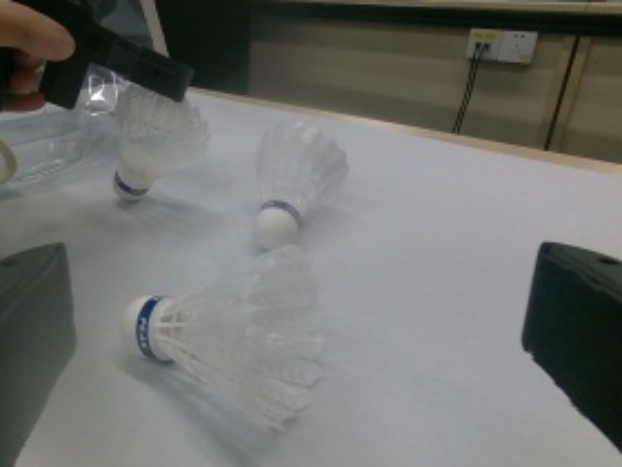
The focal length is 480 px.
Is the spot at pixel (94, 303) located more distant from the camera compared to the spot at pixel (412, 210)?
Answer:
No.
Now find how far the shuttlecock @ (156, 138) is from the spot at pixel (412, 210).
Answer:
About 7.0 inches.
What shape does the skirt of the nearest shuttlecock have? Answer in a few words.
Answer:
A flared, open cone
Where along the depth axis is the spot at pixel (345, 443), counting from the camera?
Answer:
About 6.7 inches.
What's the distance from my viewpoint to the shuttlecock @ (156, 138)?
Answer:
About 11.8 inches.
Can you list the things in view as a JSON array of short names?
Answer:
["shuttlecocks", "white tabletop", "dark gripper jaws", "hand", "black object held in the hand", "clear plastic item", "wall sockets", "black cables"]
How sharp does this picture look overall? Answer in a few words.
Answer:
Somewhat soft and low-resolution
